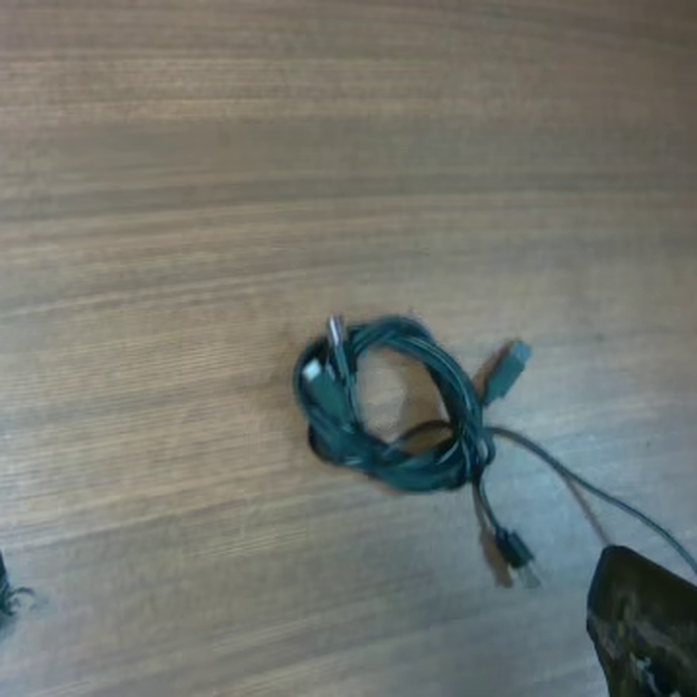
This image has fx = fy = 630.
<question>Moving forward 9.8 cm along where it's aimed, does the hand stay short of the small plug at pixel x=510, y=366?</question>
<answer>Yes</answer>
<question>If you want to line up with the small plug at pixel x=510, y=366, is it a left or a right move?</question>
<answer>Right</answer>
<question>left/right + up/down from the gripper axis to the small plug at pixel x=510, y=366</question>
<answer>11.4 cm to the right, 9.1 cm down</answer>
